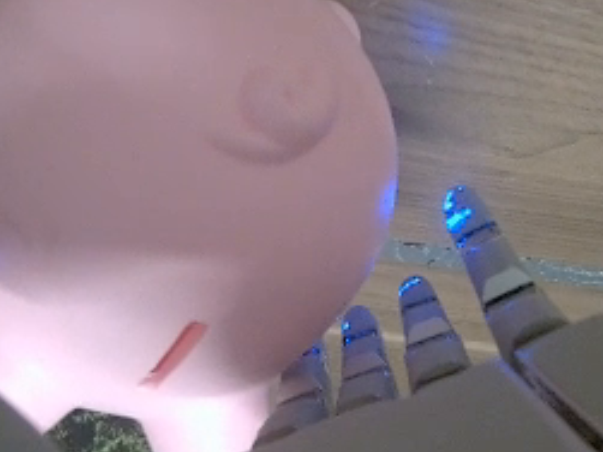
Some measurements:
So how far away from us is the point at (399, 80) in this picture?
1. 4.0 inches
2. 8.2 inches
2

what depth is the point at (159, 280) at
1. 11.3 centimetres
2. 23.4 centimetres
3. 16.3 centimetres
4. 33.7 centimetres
1

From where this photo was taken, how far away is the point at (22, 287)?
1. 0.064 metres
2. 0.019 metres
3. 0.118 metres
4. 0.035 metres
3

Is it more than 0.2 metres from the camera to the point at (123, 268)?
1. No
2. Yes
1

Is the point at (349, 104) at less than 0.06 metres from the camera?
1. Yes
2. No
2

